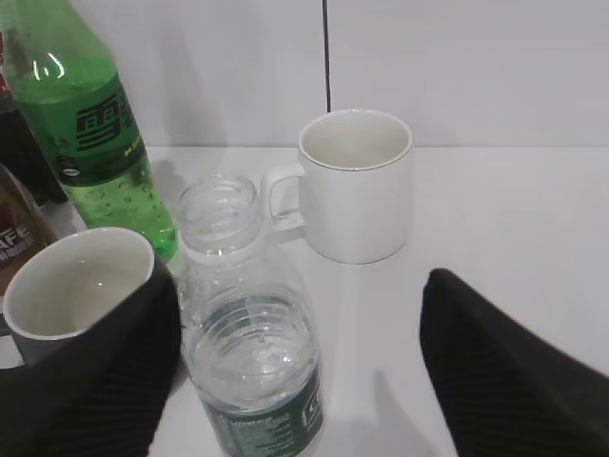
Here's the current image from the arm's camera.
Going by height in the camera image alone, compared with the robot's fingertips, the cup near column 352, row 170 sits higher.
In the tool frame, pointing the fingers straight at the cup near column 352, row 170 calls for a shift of 35 mm right and 26 mm down.
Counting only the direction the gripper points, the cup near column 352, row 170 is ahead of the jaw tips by 179 mm.
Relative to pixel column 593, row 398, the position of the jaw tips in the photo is higher.
